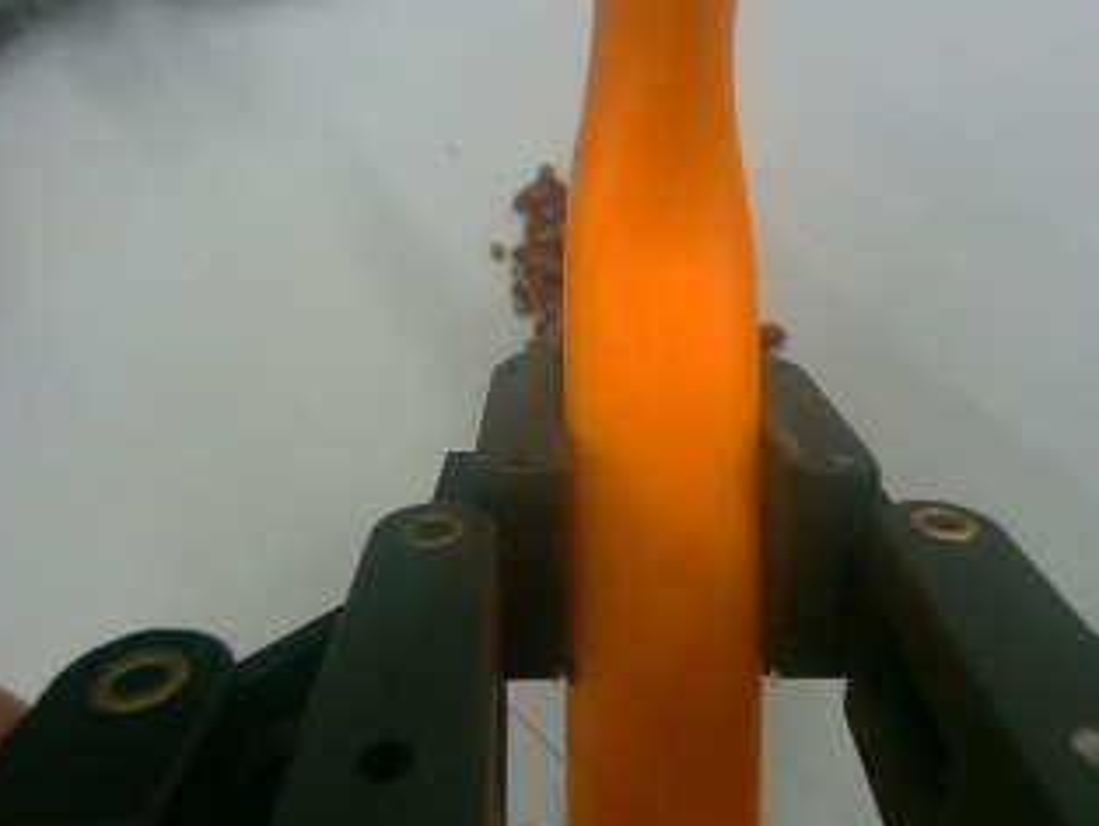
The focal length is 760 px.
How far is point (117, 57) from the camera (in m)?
0.289
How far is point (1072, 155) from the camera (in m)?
0.214
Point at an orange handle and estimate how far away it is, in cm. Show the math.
Position in the image: (663, 288)
Opposite edges: (568, 420), (757, 419)
Apparent size = sqrt((757 - 568)^2 + (420 - 419)^2) = 189 px
Actual size ≈ 1.9 cm
Depth = focal length * actual size / apparent size = 760 * 1.9 / 189 = 7.6 cm
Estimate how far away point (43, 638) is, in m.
0.204
